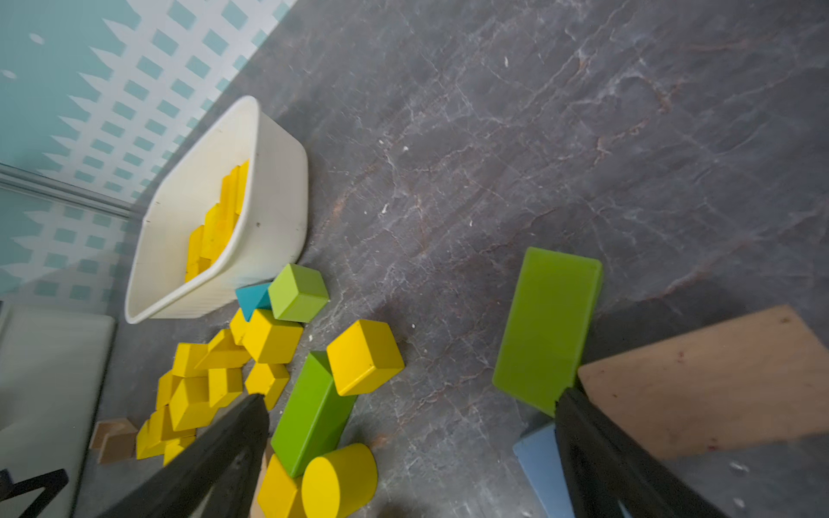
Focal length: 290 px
- What is the position of the yellow cylinder in centimeters, measured from the camera along the axes x forward, y left, z up?
= [15.4, 3.5, -11.1]
